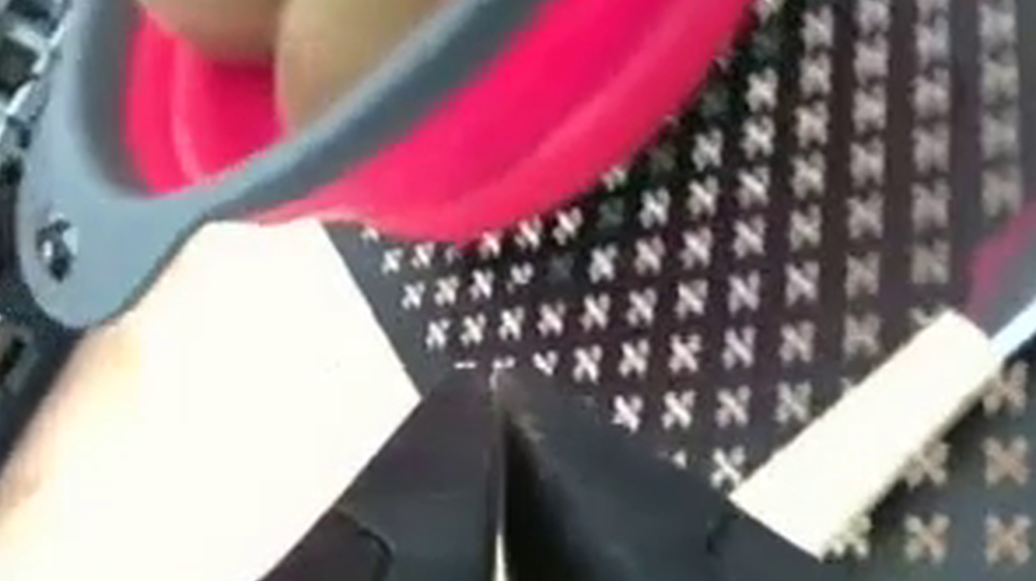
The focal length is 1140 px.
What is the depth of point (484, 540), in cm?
7.1
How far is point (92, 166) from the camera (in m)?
0.251
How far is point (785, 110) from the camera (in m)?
0.223
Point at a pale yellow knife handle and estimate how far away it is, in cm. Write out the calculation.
Location: (834, 474)
Edges: (842, 401), (904, 463)
Size in pixels = √((904 - 842)² + (463 - 401)²) = 88 px
Real size ≈ 1.3 cm
Depth = focal length · real size / size in pixels = 1140 · 1.3 / 88 = 16.8 cm
